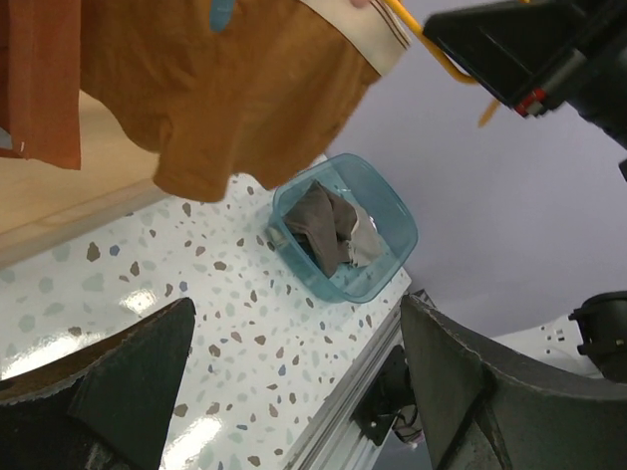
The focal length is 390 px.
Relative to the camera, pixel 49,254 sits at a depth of 454 millimeters.
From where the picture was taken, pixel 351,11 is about 272 millimeters away.
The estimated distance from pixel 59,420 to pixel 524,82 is 300 millimeters.
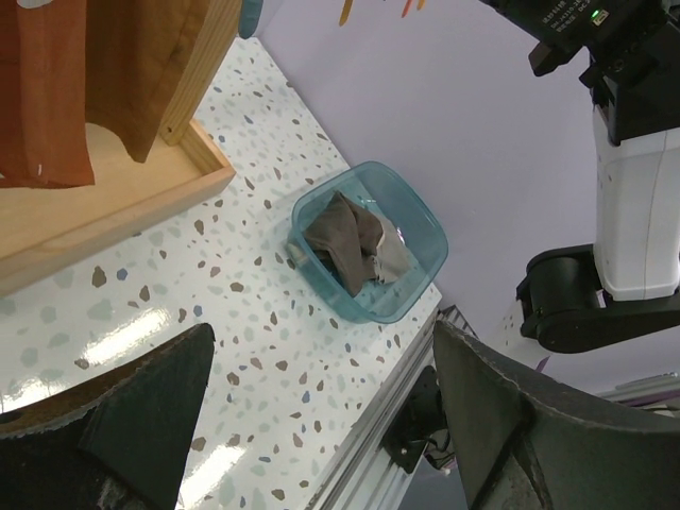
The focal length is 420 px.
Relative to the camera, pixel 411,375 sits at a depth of 751 millimeters.
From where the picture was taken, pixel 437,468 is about 683 millimeters away.
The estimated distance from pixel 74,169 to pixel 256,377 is 346 millimeters.
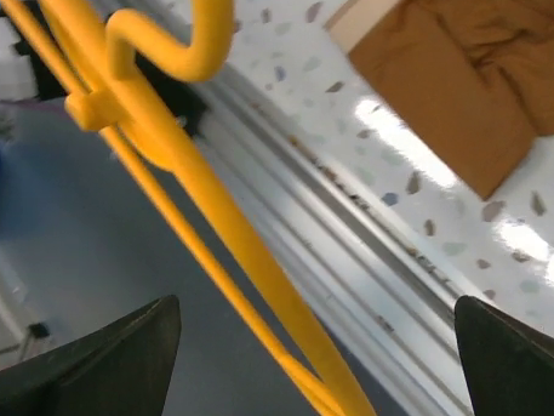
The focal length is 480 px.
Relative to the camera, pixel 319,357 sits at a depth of 150 millimeters.
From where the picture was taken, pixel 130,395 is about 109 millimeters away.
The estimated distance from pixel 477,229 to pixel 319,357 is 254 millimeters.
